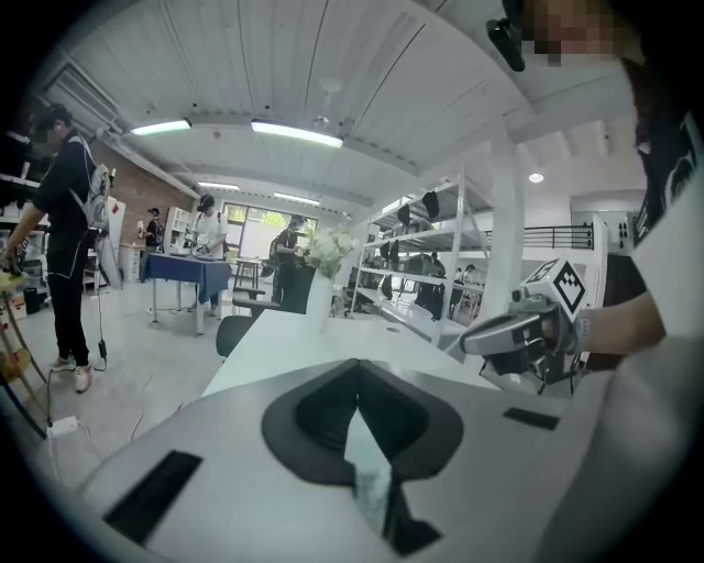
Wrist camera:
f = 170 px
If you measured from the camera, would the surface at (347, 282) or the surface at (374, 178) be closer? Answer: the surface at (374, 178)
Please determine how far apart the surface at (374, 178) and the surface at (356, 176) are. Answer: 0.37 metres
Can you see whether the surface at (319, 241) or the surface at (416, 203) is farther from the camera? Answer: the surface at (416, 203)
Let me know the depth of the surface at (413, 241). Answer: 1.87 metres
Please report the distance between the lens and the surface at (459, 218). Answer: 1.11 metres
